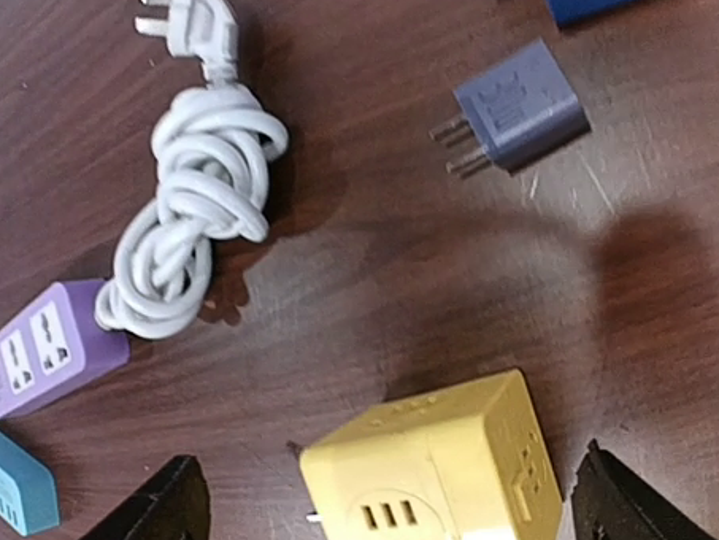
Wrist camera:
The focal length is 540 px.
To head to the small grey plug adapter, should the yellow cube located at (x=438, y=499) move down or up in the image?
Answer:
up
Along the image's horizontal axis, which side of the small grey plug adapter do the jaws fall on?
Answer:
left
Which lateral direction increases the gripper's distance from the yellow cube located at (x=438, y=499)?
Answer:
left
